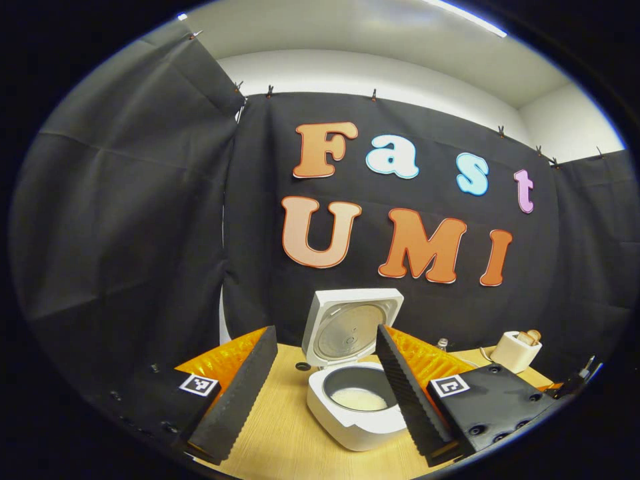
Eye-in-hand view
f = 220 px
Compute the depth of the surface at (491,258) in camera coordinates. I need it in millimeters.
Close to 757mm.
Roughly how far is the surface at (143,281) from the surface at (450,309) in the actual scene? I need it in millimeters.
It comes to 1197mm.
which is nearer, the surface at (268,172) or the surface at (143,281)
That's the surface at (143,281).
Which is at a greater distance from the camera, the surface at (165,281) or the surface at (214,311)?
The surface at (214,311) sits farther back.
Now find how far the surface at (268,172) is from the surface at (214,311). I need it in millimeters.
Close to 797mm.
What's the distance from my viewpoint to the surface at (186,268)? I need it in millimeters.
It's roughly 693mm from the lens.
what is distance of the surface at (450,309) to the camera
I need it in millimeters.
Around 794mm.
